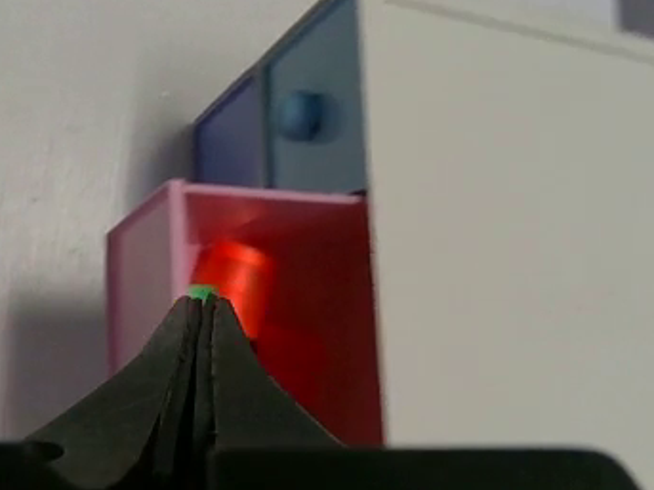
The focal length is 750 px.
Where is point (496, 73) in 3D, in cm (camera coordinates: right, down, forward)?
(6.1, -6.2, 27.9)

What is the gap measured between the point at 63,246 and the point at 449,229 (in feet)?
0.610

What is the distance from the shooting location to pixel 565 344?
0.882ft

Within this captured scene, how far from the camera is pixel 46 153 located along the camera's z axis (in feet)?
1.131

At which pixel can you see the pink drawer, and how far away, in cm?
[140, 264], 23.6 cm

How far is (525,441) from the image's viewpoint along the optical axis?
0.824 ft

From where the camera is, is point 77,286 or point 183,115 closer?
point 77,286

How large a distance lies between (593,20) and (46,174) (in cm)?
42.3

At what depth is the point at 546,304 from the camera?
26.8cm

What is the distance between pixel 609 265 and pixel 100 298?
21.9 cm

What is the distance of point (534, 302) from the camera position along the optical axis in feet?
0.872

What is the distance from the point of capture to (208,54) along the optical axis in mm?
401

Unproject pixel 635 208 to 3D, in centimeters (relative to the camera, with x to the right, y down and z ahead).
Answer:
(11.8, -1.4, 30.3)

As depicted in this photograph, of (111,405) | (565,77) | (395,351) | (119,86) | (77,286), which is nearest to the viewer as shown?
(111,405)

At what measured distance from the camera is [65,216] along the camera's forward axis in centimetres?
34.4

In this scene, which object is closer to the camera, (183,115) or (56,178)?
(56,178)

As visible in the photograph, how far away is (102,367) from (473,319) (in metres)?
0.179

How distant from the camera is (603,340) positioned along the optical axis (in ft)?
0.916
